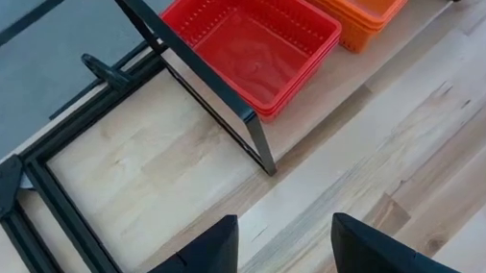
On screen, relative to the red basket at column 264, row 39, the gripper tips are lower.
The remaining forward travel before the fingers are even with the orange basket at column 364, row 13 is 10 inches.
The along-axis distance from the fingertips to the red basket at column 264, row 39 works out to 12 inches.
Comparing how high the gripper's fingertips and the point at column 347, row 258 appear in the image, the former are higher.
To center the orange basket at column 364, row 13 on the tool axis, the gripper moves 4 inches right and 4 inches up.
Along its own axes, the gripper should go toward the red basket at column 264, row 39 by 0 inches left and 3 inches up.
